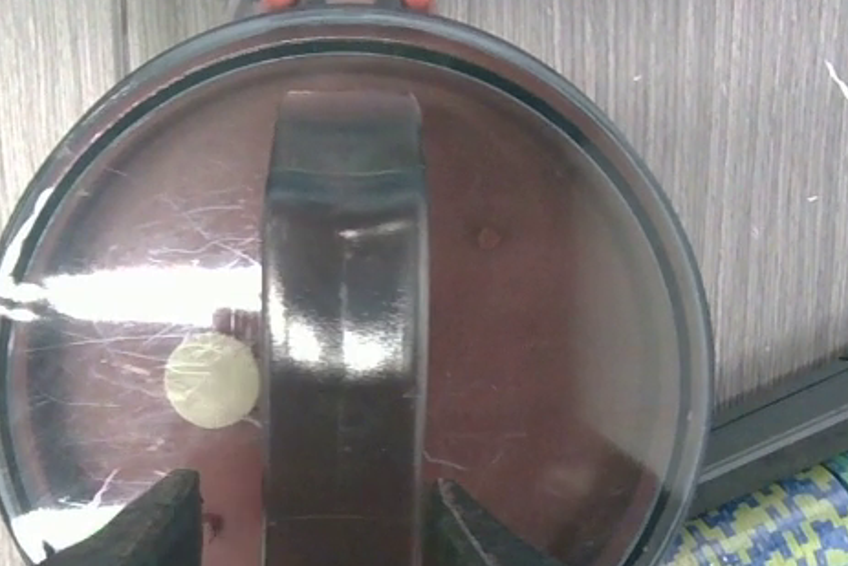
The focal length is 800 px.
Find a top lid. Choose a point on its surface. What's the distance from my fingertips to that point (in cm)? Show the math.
Where the fingertips would meet: at (307, 496), depth ≈ 14.9 cm
Top lid: at (508, 235), depth ≈ 14.8 cm
Forward = object depth - fingertip depth = 14.8 - 14.9 = -0.1 cm
Right of the fingertips ≈ 3.7 cm
Down from the fingertips ≈ -4.9 cm
Distance = √(forward² + right² + down²) = √((-0.1)² + 3.7² + (-4.9)²) = 6.1 cm
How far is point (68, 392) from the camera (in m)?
0.156
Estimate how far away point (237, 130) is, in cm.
14.3
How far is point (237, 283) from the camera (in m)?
0.151
